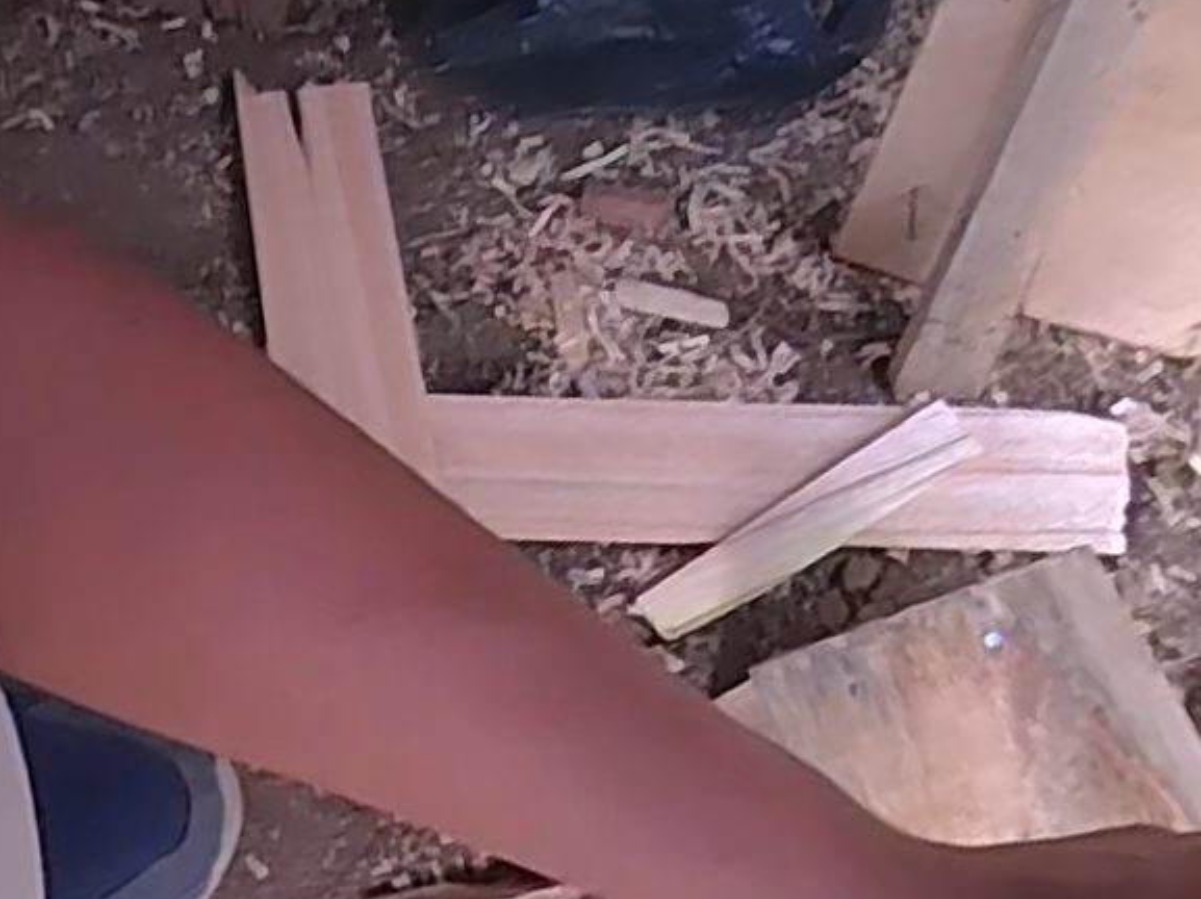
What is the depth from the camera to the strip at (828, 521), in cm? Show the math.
Edges: (651, 630), (964, 423)
Actual size parallel to the image plane ≈ 14.7 cm
Size in the image = √((964 - 651)² + (630 - 423)²) = 375 px
Focal length ≈ 1340 px
Distance from the camera = focal length · actual size / size in the image = 1340 · 14.7 / 375 = 52.5 cm
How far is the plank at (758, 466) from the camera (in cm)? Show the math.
Edges: (438, 470), (1127, 484)
Actual size parallel to the image plane ≈ 27.8 cm
Size in the image = √((1127 - 438)² + (484 - 470)²) = 689 px
Distance from the camera = focal length · actual size / size in the image = 1340 · 27.8 / 689 = 54.1 cm
